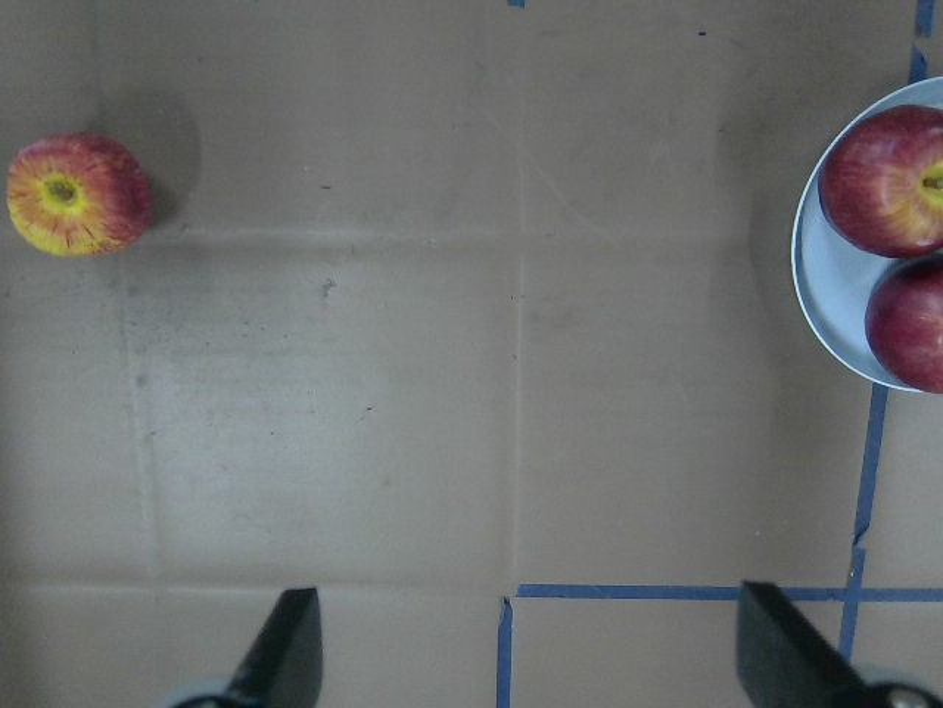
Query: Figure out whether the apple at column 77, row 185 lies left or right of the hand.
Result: Left.
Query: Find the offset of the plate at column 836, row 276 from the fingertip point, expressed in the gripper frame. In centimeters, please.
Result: 20.7 cm right, 8.1 cm up, 26.1 cm forward.
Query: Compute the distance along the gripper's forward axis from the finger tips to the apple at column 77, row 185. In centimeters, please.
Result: 21.5 cm.
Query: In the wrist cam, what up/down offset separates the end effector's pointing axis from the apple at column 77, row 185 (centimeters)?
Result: 12.9 cm up.
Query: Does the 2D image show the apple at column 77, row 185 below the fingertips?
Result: No.
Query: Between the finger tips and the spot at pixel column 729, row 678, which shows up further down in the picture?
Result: The spot at pixel column 729, row 678.
